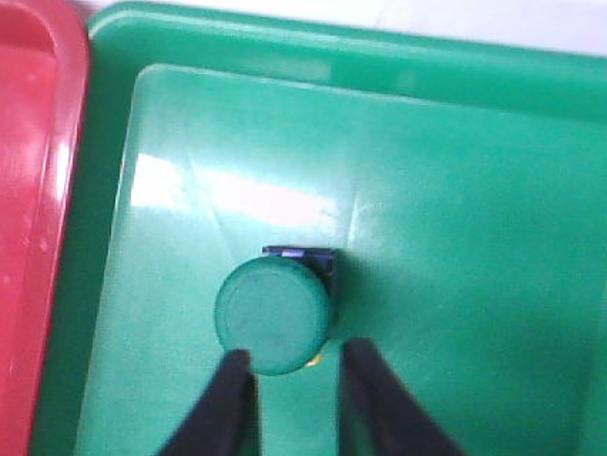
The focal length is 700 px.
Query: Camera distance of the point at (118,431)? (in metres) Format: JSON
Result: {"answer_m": 0.306}
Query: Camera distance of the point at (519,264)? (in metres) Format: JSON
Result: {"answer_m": 0.285}
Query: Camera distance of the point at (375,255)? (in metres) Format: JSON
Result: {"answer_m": 0.292}
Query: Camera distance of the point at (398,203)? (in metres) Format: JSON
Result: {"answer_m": 0.291}
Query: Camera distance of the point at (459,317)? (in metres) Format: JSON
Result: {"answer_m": 0.288}
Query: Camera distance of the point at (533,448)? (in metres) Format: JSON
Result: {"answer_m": 0.284}
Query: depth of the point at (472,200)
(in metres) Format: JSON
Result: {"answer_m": 0.287}
